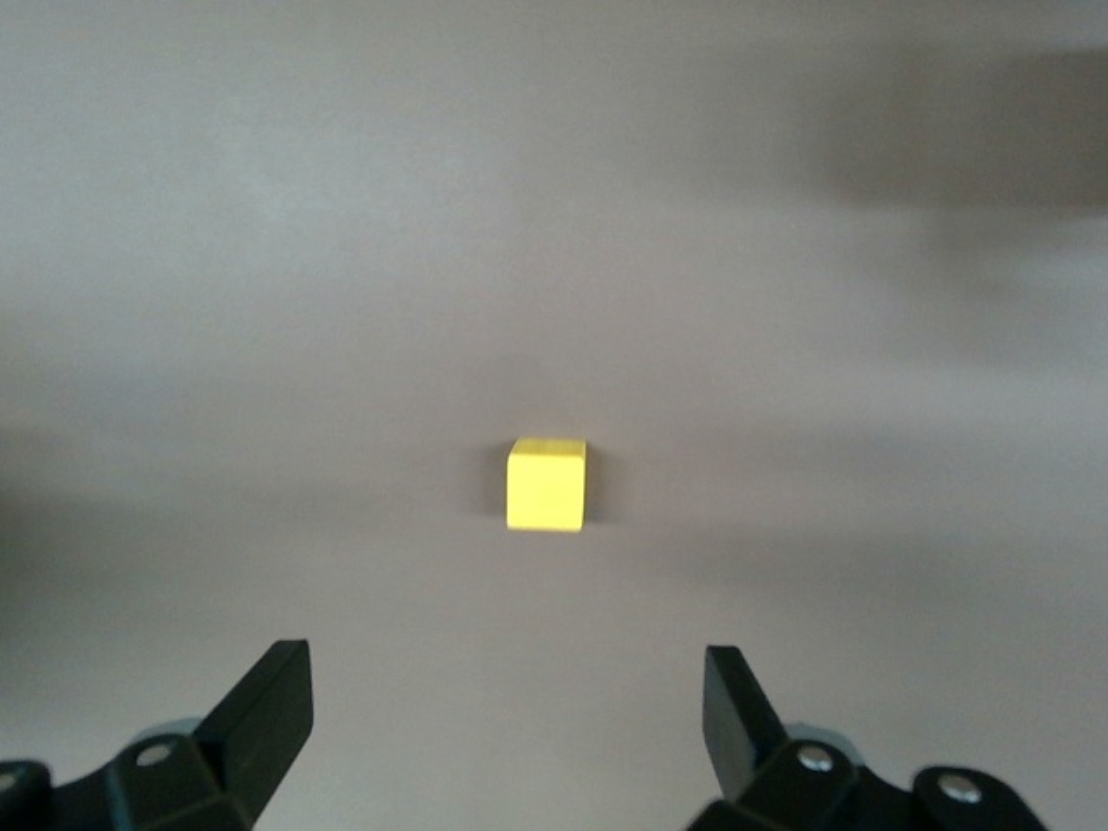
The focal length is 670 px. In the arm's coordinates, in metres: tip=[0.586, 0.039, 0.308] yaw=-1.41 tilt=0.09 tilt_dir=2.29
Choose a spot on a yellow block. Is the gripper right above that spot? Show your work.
Yellow block: at (544, 466)
Where the gripper would land: (572, 429)
Gap right in the picture ≈ -0.015 m
Gap up in the picture ≈ -0.014 m
Picture right, in the arm's axes = (cos(yaw), sin(yaw)) = (cos(-1.41), sin(-1.41)) = (0.160, -0.987)
Picture up, in the arm's axes = (-sin(yaw), cos(yaw)) = (0.987, 0.160)
Move = gap right × picture right + gap up × picture up = -0.015 × (0.160, -0.987) + (-0.014) × (0.987, 0.160) = (-0.016, 0.013) m
Goal = tip + move = (0.586, 0.039) + (-0.016, 0.013) = (0.570, 0.052) m
Length of the move = √((-0.016)² + 0.013²) = 0.021 m
Lined up (within 0.02 m)? 0.021 ≥ 0.02, so no
